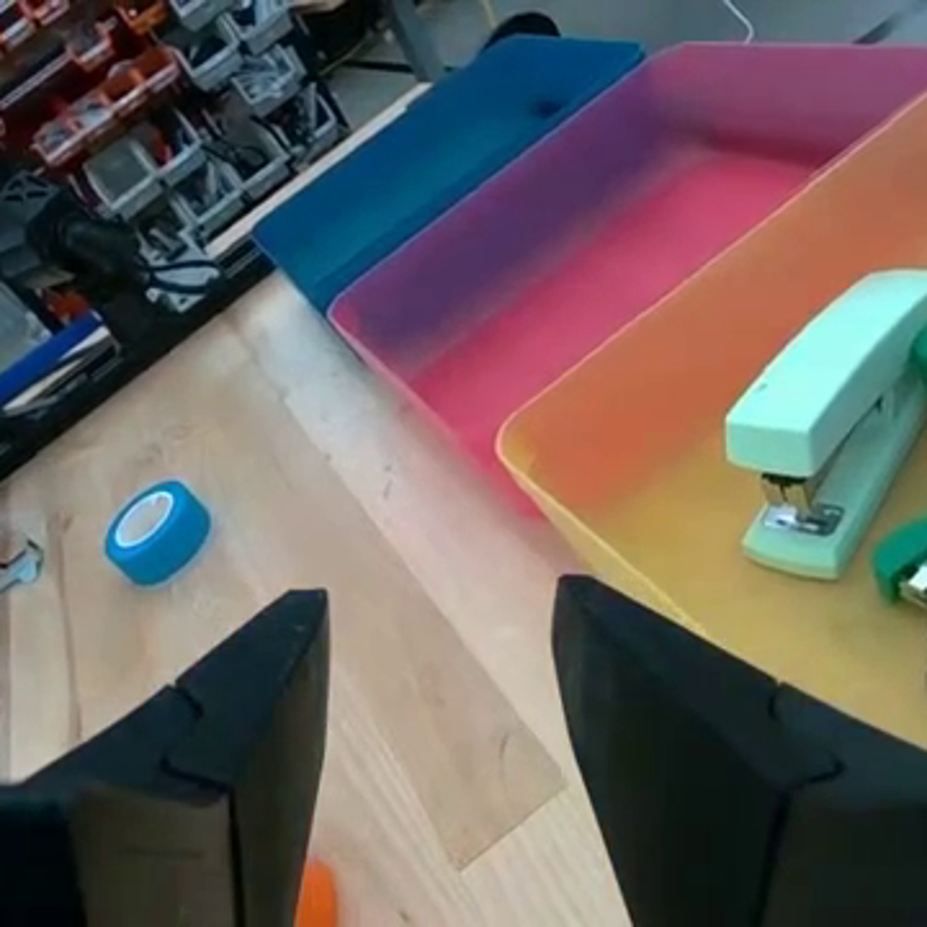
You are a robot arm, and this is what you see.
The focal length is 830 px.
If the robot shifts sideways to the camera's left, does it go toward or away from the blue tape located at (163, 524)?

toward

If the pale mint green stapler and the blue tape swapped places, would the pale mint green stapler end up farther left in the picture?

yes

If a fog effect that thickens with distance were added to this image, which of the pale mint green stapler or the blue tape would stay more clearly visible?

the pale mint green stapler

From the camera's view, which way should the gripper move to get away from the pale mint green stapler: right or left?

left

